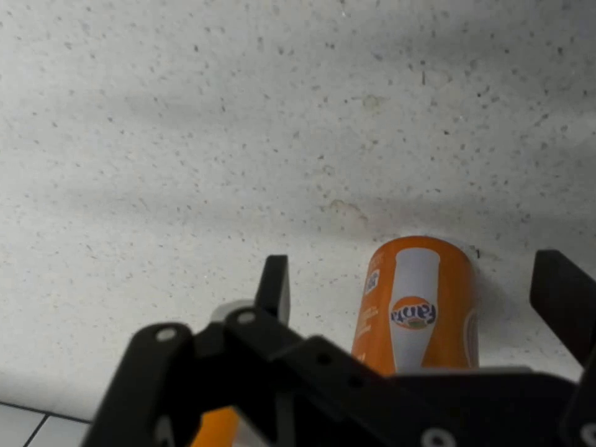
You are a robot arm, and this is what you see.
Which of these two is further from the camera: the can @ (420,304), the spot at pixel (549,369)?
The spot at pixel (549,369).
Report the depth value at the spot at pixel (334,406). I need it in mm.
81 mm.
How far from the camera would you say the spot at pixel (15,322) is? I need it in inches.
15 in.
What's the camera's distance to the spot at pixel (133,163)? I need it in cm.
24 cm.
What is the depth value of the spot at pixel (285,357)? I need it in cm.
9 cm.
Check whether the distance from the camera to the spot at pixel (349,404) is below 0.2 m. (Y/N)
Y.
